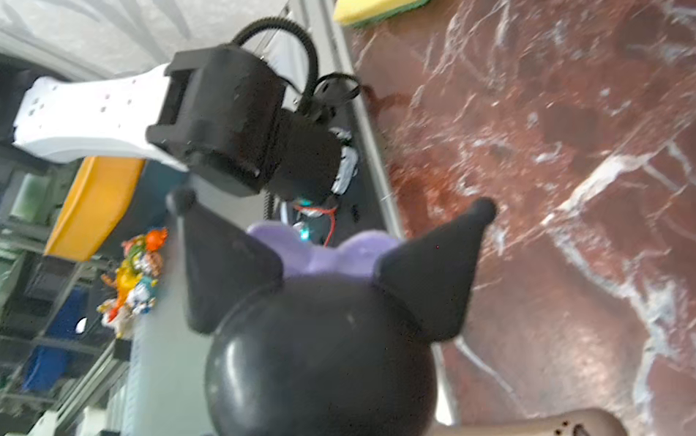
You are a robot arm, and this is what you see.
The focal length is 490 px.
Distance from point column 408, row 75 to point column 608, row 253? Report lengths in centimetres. 20.1 cm
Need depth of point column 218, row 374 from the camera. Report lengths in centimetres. 7.2 cm
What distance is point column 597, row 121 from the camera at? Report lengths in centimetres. 25.3 cm
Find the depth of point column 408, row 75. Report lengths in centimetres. 38.2 cm
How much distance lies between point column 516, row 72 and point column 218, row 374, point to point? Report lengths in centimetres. 27.7 cm
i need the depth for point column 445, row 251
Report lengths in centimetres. 9.2 cm
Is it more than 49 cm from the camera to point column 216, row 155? no
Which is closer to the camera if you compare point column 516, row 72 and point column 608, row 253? point column 608, row 253
